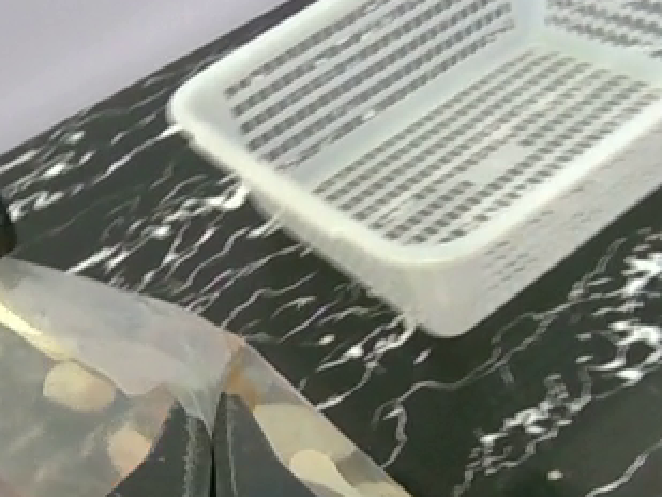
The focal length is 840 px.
In this image, the point at column 155, row 91 is behind the point at column 472, row 125 by roughly 6.0 inches.
The actual distance between the point at column 472, row 125 and the point at column 155, row 91 is close to 12.3 inches.
The distance separating the point at column 564, row 386 and the point at column 320, row 123 is roughly 10.5 inches.
The direct distance between the point at column 463, row 275 and the point at column 635, row 412 works out to 4.3 inches.
In camera coordinates, the point at column 463, row 275 has a depth of 16.8 inches.
Between the point at column 635, row 412 and the point at column 515, row 91, the one that lies farther from the camera is the point at column 515, row 91.
The depth of the point at column 320, row 123 is 24.3 inches.
The point at column 564, row 386 appears at a camera distance of 17.9 inches.
